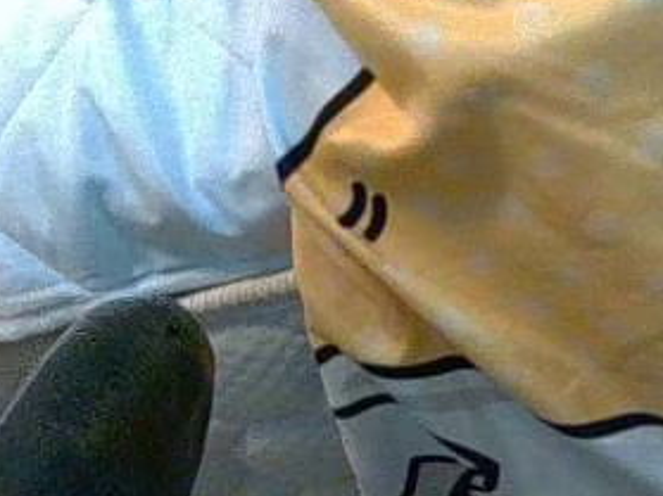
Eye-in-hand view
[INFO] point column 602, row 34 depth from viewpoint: 25.8 centimetres
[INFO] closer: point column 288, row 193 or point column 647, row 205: Point column 647, row 205
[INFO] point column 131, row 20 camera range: 36.5 centimetres
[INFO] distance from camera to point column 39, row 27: 37.8 centimetres
